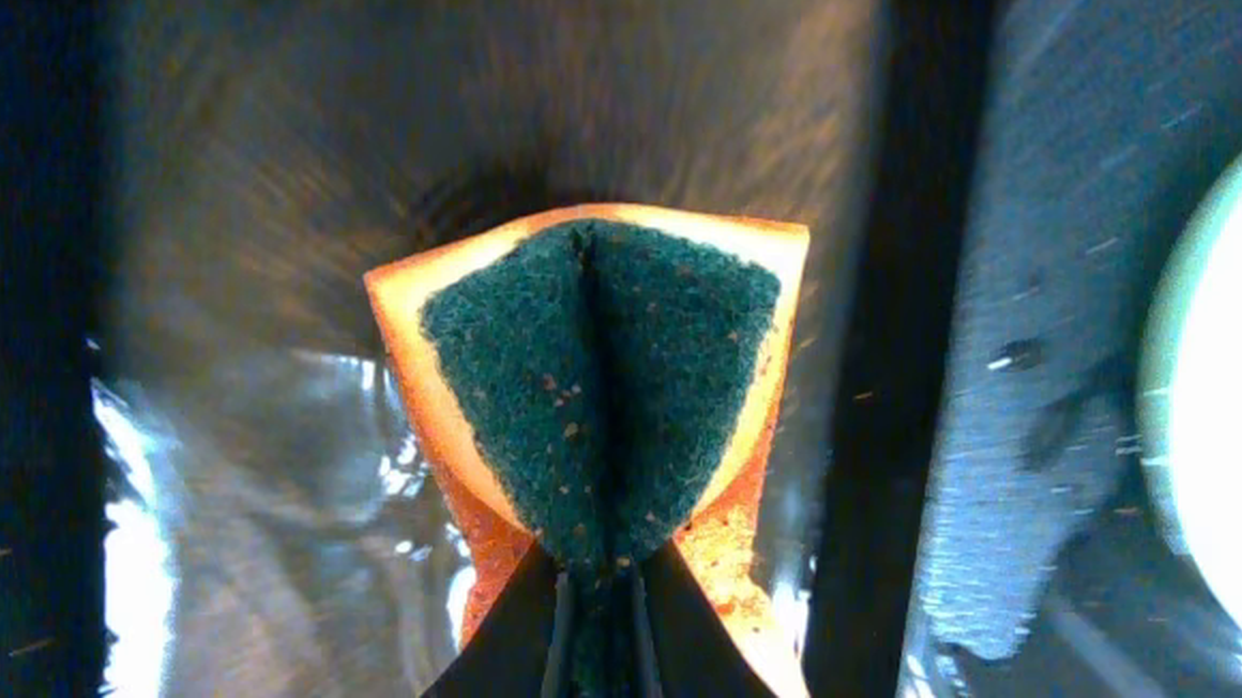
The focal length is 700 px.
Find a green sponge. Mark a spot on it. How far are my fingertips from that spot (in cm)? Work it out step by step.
Where the fingertips would meet: pixel (595, 559), depth: about 9.5 cm
Green sponge: pixel (598, 335), depth: about 9.0 cm
Ahead = object depth - fingertip depth = 9.0 - 9.5 = -0.5 cm
Right of the fingertips: about 0.0 cm
Down from the fingertips: about -3.1 cm
Distance = sqrt(ahead^2 + right^2 + down^2) = sqrt((-0.5)^2 + 0.0^2 + (-3.1)^2) = 3.1 cm
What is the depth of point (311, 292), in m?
0.160
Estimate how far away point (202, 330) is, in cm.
15.7
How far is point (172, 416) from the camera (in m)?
0.158
